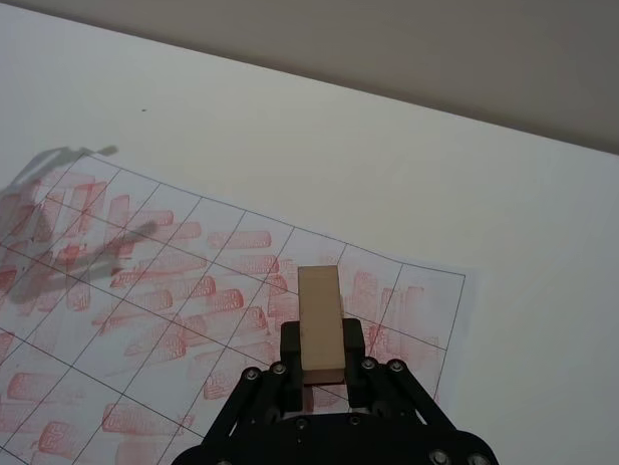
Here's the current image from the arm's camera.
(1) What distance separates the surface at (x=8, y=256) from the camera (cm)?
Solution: 24.1 cm
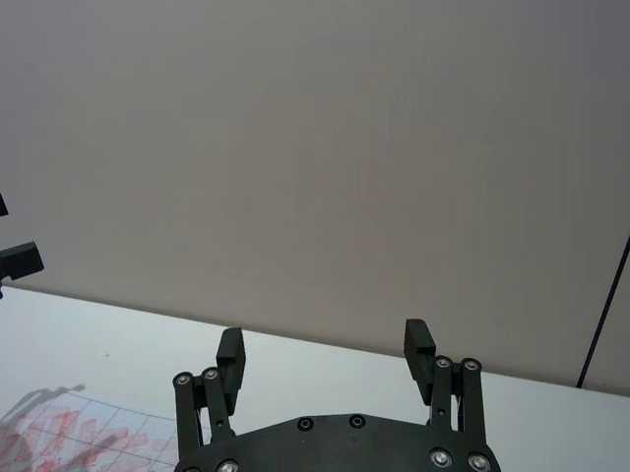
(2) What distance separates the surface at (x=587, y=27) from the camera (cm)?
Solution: 27.5 cm
